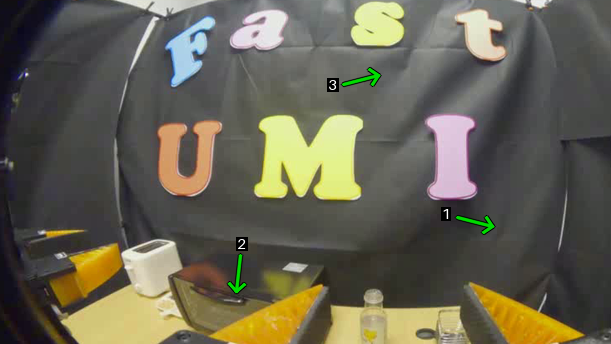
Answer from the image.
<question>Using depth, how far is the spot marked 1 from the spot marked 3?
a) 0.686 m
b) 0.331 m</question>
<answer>a</answer>
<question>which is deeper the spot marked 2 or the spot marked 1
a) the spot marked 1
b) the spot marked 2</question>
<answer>a</answer>
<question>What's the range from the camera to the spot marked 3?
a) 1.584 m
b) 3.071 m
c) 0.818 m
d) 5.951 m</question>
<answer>c</answer>
